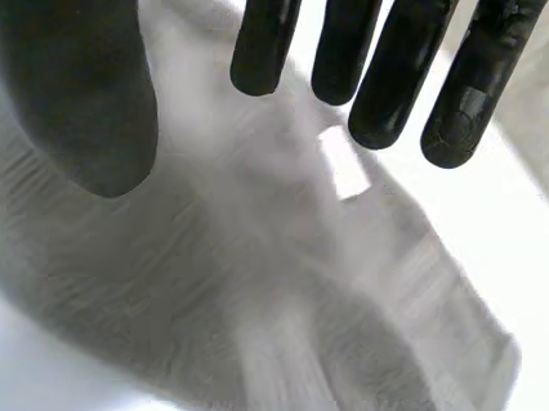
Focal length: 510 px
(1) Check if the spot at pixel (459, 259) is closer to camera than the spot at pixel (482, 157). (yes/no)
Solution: Yes.
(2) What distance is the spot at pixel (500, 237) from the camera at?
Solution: 48.9 cm.
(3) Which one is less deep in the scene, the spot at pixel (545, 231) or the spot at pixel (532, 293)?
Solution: The spot at pixel (532, 293).
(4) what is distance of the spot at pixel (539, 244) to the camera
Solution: 53.0 cm.
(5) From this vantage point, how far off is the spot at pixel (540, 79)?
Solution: 60.2 cm.
